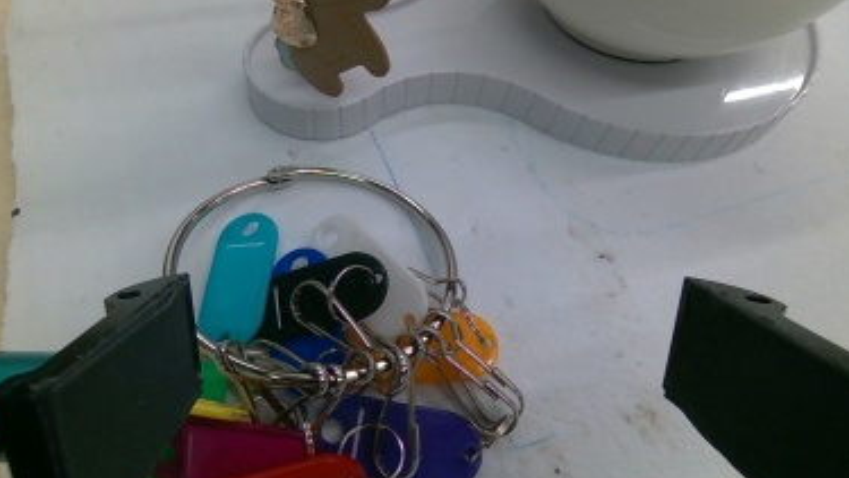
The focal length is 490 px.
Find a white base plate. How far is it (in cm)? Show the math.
Pixel: (582, 103)
Endpoints: (243, 56), (803, 93)
Size in pixels = √((803 - 243)² + (93 - 56)²) = 561 px
Physical size ≈ 22.8 cm
Distance from the camera = focal length · physical size / size in pixels = 490 · 22.8 / 561 = 19.9 cm
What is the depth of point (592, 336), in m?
0.16
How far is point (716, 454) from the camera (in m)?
0.14
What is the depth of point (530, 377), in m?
0.15
